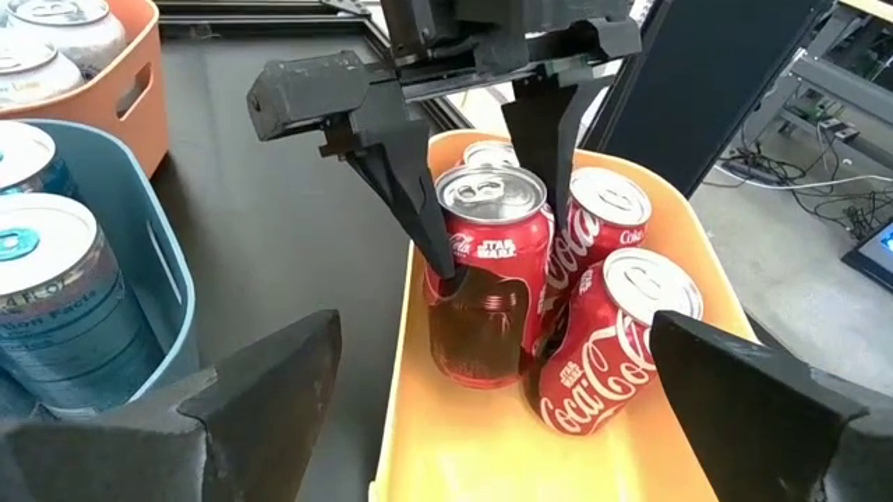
Prompt: Quick one: lateral offset from the jaws to the red soda can located at (609, 204) (inches)? Use a full sentence.
Response: Lining my fingers up with the red soda can located at (609, 204) takes a sideways move of 3.3 inches right.

Prompt: Distance the end effector must still advance to draw even with the red soda can located at (609, 204) (inches)? Use a full sentence.
Response: The fingertips would draw even with the red soda can located at (609, 204) after a forward move of 6.8 inches.

Prompt: how far forward along the approach axis is the yellow bin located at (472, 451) relative to the finger tips
I need it in inches. Use a full sentence.
Response: Projected onto the approach axis, the distance from the fingertips to the yellow bin comes to 4.8 inches.

Prompt: In the wrist cam, what up/down offset separates the end effector's pointing axis from the yellow bin (inches)? Use a full sentence.
Response: In the gripper's own frame, the yellow bin's up/down displacement from the approach line is 6.2 inches down.

